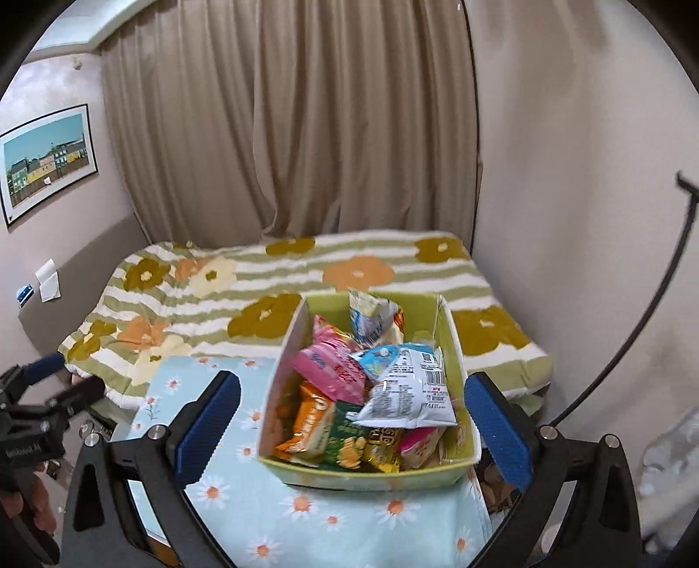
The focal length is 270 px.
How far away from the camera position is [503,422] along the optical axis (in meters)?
0.078

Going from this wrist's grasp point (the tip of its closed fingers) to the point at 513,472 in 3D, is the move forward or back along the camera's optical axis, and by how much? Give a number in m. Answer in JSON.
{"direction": "back", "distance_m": 0.065}

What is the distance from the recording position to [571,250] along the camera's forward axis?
0.587 meters

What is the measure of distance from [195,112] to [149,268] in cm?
93.7

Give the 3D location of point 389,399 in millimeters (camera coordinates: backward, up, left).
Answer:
(-265, -105, -41)

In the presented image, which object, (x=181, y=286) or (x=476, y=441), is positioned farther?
(x=181, y=286)

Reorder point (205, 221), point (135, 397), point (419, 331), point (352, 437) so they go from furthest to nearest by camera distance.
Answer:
point (205, 221) → point (135, 397) → point (419, 331) → point (352, 437)

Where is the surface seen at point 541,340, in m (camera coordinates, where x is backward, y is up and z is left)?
(-0.780, -0.147, -0.686)

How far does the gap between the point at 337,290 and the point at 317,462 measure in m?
0.786

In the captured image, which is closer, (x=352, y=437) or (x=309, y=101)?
(x=352, y=437)

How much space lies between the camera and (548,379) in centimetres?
53.6

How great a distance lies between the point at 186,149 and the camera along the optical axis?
3.953 feet

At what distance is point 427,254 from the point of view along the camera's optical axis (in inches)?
46.20

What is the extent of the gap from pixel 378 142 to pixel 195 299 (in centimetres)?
118.1

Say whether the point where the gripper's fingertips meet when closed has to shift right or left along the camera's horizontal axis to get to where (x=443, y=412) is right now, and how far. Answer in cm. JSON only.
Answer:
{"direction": "right", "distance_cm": 10.2}

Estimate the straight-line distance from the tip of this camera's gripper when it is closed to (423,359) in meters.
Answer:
0.192

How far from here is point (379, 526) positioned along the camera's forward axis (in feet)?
0.881

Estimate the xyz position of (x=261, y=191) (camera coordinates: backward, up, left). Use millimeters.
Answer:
(-1416, 630, 519)

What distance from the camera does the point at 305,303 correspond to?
477 mm

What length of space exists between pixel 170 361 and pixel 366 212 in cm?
124.8

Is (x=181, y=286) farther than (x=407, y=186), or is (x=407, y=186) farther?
(x=407, y=186)

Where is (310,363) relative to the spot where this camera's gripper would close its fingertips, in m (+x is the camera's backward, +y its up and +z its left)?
(-0.192, -0.042, 0.049)

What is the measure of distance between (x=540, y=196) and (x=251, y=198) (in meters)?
1.451

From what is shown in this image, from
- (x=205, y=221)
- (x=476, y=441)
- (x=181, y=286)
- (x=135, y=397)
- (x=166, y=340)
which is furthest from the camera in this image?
(x=205, y=221)

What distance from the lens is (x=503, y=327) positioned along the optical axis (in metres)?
0.702

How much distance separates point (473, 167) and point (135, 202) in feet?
6.877

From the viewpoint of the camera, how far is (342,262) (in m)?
1.191
